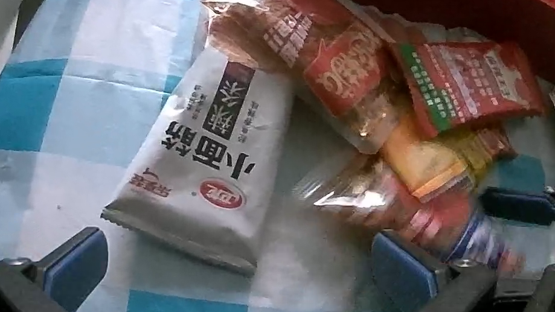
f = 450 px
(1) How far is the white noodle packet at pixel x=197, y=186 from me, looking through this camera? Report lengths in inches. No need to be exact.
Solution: 8 inches from the camera.
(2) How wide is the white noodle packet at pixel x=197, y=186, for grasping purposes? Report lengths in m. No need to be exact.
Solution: Maybe 0.06 metres.
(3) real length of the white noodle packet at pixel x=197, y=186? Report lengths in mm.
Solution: Estimated 93 millimetres.
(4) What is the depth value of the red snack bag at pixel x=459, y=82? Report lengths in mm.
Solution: Its depth is about 247 millimetres.
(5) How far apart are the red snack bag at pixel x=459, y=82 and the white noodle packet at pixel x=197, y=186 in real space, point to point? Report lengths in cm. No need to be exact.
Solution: Around 17 centimetres, point to point.
